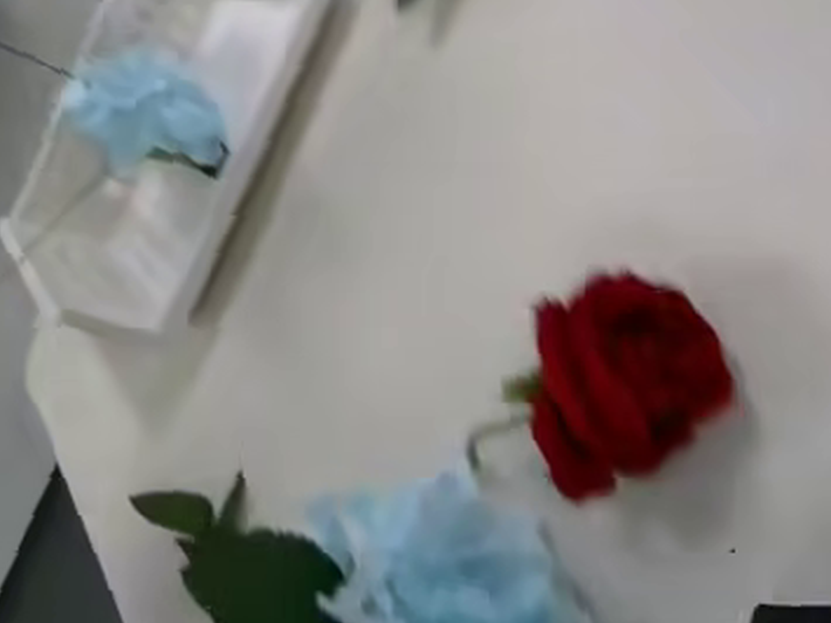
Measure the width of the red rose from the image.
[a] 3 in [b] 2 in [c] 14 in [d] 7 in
a

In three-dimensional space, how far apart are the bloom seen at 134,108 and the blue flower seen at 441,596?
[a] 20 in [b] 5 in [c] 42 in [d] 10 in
a

